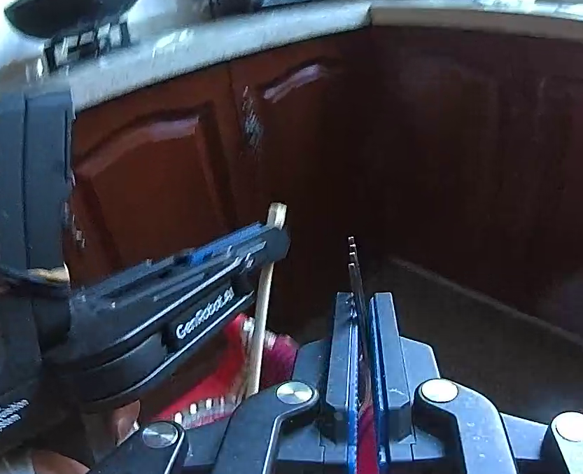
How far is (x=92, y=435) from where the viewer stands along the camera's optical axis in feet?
0.378

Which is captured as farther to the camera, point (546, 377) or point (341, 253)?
point (341, 253)

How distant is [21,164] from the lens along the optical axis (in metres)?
0.110

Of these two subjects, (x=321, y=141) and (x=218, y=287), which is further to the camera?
(x=321, y=141)

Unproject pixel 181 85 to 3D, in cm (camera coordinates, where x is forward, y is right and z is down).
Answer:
(70.3, -19.7, -25.6)

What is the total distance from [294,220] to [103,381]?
898mm

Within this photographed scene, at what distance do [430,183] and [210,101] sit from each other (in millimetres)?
570

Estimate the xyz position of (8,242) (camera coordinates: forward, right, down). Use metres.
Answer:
(0.106, -0.083, 0.004)

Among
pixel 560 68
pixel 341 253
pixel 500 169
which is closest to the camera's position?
pixel 560 68

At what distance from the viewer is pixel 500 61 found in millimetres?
722

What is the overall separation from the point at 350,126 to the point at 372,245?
1.266ft

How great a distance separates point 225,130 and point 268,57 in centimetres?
16.8

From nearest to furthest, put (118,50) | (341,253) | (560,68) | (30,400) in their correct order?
(30,400)
(560,68)
(118,50)
(341,253)

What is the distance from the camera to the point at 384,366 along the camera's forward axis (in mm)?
87

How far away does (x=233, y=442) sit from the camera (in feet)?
0.230

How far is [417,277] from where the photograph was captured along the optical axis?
1226mm

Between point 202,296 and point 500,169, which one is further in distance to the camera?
point 500,169

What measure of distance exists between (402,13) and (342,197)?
0.475 m

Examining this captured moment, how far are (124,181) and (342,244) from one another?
2.071 feet

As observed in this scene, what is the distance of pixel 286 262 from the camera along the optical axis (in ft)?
3.386

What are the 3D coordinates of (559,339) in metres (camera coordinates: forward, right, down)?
(0.920, 0.663, 0.276)

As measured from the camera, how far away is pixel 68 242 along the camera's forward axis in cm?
66.5

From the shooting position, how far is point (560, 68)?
0.630m
